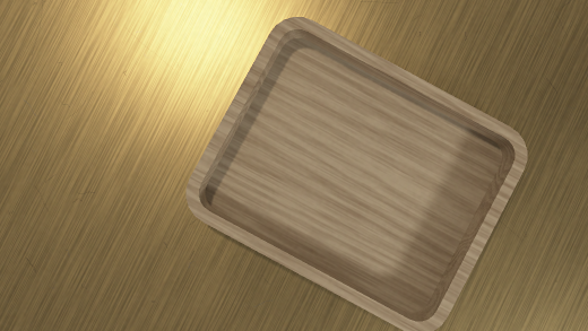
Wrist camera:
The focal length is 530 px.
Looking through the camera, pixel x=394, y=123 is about thirty centimetres away.
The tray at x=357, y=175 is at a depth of thirty centimetres.
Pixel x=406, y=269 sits thirty centimetres from the camera.
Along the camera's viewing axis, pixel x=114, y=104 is thirty-one centimetres out.
